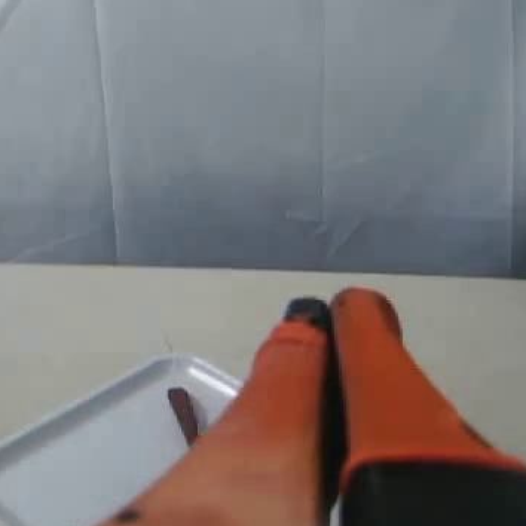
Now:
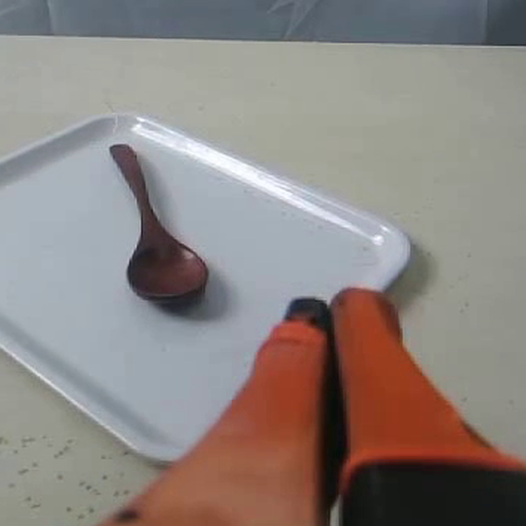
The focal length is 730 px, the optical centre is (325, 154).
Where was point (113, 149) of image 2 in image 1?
[170, 392]
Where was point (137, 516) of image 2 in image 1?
on the gripper
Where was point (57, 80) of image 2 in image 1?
[123, 316]
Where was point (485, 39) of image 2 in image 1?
[511, 266]
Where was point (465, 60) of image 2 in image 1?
[491, 297]
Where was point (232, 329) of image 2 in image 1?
out of view
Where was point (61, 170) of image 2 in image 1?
[124, 413]
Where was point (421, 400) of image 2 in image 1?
on the gripper
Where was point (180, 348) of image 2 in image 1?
out of view
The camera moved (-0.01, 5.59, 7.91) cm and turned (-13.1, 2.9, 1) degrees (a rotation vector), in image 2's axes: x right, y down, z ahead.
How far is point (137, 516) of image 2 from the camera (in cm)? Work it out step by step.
In image 1: it moves with the camera, so can't triangulate
Estimated depth: about 6.3 cm
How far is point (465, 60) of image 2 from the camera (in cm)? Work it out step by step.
In image 1: (491, 297)
Lens distortion: small
Without the rotation = (491, 297) rotated by (13.1, -2.9, -1) degrees = (451, 125)
Shift in y = 125 - 60 = 65 px
Pixels from centre = 125 - 154 = -29 px
Depth = (focal length * move down - pixels from centre * move ahead) / shift = (730 * 5.59 - (-29) * 7.91) / 65 = (4080.7 - (-229.39)) / 65 = 4310.09 / 65 = 66.3 cm
